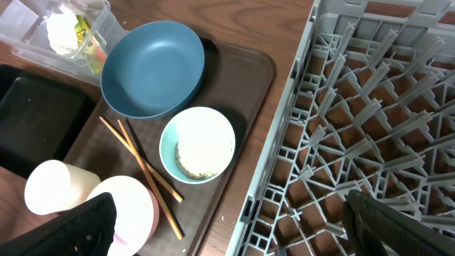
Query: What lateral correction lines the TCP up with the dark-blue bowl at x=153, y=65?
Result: 150 mm to the left
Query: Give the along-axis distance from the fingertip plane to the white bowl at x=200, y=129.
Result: 284 mm
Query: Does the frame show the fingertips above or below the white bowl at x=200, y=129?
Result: below
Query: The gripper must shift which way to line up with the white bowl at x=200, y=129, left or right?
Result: left
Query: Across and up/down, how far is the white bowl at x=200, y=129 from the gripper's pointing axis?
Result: 45 mm to the left, 96 mm down
